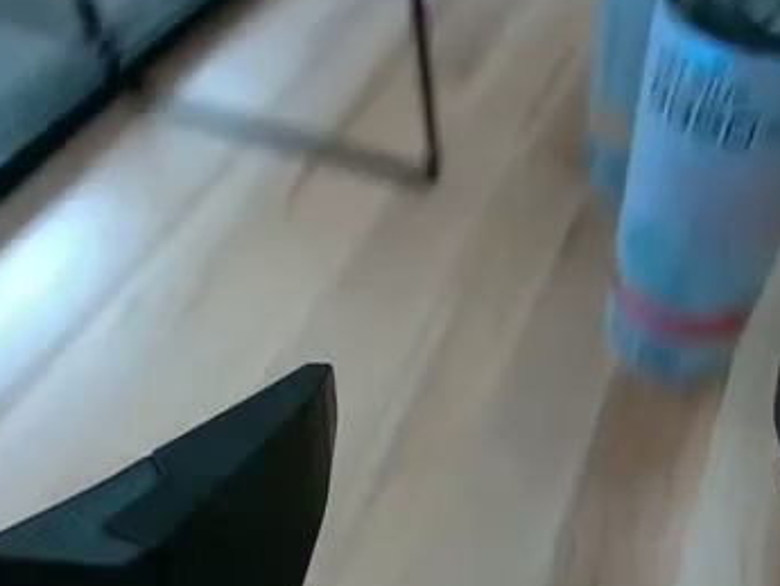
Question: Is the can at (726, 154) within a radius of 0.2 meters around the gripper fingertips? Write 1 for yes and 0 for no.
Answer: 1

